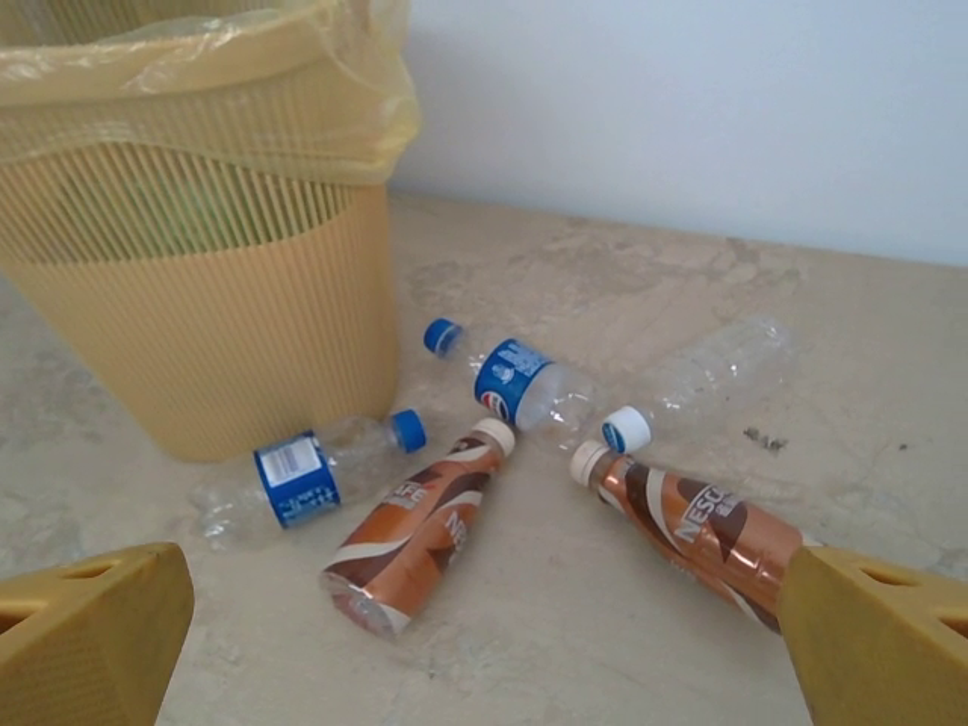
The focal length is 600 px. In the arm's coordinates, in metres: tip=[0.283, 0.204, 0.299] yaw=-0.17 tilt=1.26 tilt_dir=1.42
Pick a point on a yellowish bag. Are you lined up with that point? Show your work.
Yellowish bag: pixel (229, 91)
Spot straight below the gripper: below the image
Error right in the image ≈ -0.106 m
Error up in the image ≈ 0.206 m
Image right, in the arm's axes = (cos(yaw), sin(yaw)) = (cos(-0.17), sin(-0.17)) = (0.986, -0.169)
Image up, in the arm's axes = (-sin(yaw), cos(yaw)) = (0.169, 0.986)
Move = error right * image right + error up * image up = -0.106 * (0.986, -0.169) + 0.206 * (0.169, 0.986) = (-0.070, 0.221) m
Goal = tip + move = (0.283, 0.204) + (-0.070, 0.221) = (0.213, 0.425) m
Length of the move = sqrt((-0.070)^2 + 0.221^2) = 0.232 m
Lined up (within 0.02 m)? 0.232 >= 0.02, so no
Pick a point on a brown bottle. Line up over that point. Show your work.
Brown bottle: pixel (416, 536)
Spot straight below the gripper: below the image
Error right in the image ≈ -0.051 m
Error up in the image ≈ 0.130 m
Image right, in the arm's axes = (cos(yaw), sin(yaw)) = (cos(-0.17), sin(-0.17)) = (0.986, -0.169)
Image up, in the arm's axes = (-sin(yaw), cos(yaw)) = (0.169, 0.986)
Move = error right * image right + error up * image up = -0.051 * (0.986, -0.169) + 0.130 * (0.169, 0.986) = (-0.028, 0.137) m
Goal = tip + move = (0.283, 0.204) + (-0.028, 0.137) = (0.255, 0.341) m
Length of the move = sqrt((-0.028)^2 + 0.137^2) = 0.140 m
Lined up before the move (within 0.02 m)? 0.140 >= 0.02, so no
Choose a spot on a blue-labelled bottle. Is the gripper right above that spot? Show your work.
Blue-labelled bottle: pixel (304, 477)
Spot straight below the gripper: below the image
Error right in the image ≈ -0.127 m
Error up in the image ≈ 0.175 m
Image right, in the arm's axes = (cos(yaw), sin(yaw)) = (cos(-0.17), sin(-0.17)) = (0.986, -0.169)
Image up, in the arm's axes = (-sin(yaw), cos(yaw)) = (0.169, 0.986)
Move = error right * image right + error up * image up = -0.127 * (0.986, -0.169) + 0.175 * (0.169, 0.986) = (-0.096, 0.194) m
Goal = tip + move = (0.283, 0.204) + (-0.096, 0.194) = (0.187, 0.398) m
Length of the move = sqrt((-0.096)^2 + 0.194^2) = 0.216 m
Lined up (within 0.02 m)? 0.216 >= 0.02, so no
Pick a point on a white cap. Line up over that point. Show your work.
White cap: pixel (626, 430)
Spot straight below the gripper: below the image
Error right in the image ≈ 0.086 m
Error up in the image ≈ 0.217 m
Image right, in the arm's axes = (cos(yaw), sin(yaw)) = (cos(-0.17), sin(-0.17)) = (0.986, -0.169)
Image up, in the arm's axes = (-sin(yaw), cos(yaw)) = (0.169, 0.986)
Move = error right * image right + error up * image up = 0.086 * (0.986, -0.169) + 0.217 * (0.169, 0.986) = (0.121, 0.199) m
Goal = tip + move = (0.283, 0.204) + (0.121, 0.199) = (0.404, 0.403) m
Length of the move = sqrt(0.121^2 + 0.199^2) = 0.233 m
Lined up before the move (within 0.02 m)? 0.233 >= 0.02, so no
